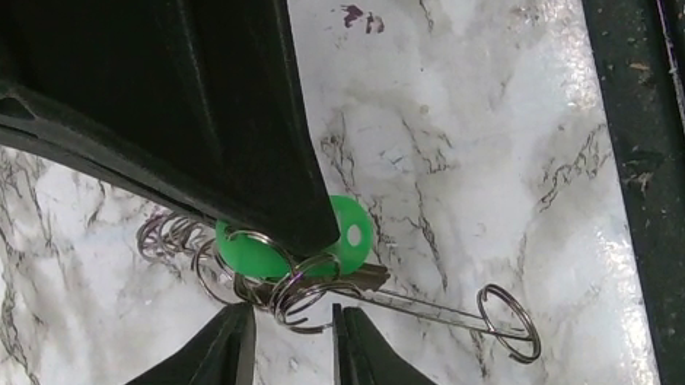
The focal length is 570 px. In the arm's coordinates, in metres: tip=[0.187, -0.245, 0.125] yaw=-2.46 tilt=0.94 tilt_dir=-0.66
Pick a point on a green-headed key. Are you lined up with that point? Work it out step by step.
Green-headed key: pixel (268, 253)
Spot straight below the gripper: (296, 320)
Gap right in the picture ≈ -0.005 m
Gap up in the picture ≈ 0.018 m
Picture right, in the arm's axes = (cos(yaw), sin(yaw)) = (cos(-2.46), sin(-2.46)) = (-0.777, -0.630)
Picture up, in the arm's axes = (-sin(yaw), cos(yaw)) = (0.630, -0.777)
Move = gap right * picture right + gap up * picture up = -0.005 * (-0.777, -0.630) + 0.018 * (0.630, -0.777) = (0.015, -0.011) m
New position = tip + move = (0.187, -0.245) + (0.015, -0.011) = (0.202, -0.256) m
Length of the move = sqrt(0.015^2 + (-0.011)^2) = 0.019 m
Lined up (within 0.02 m)? 0.019 < 0.02, so yes
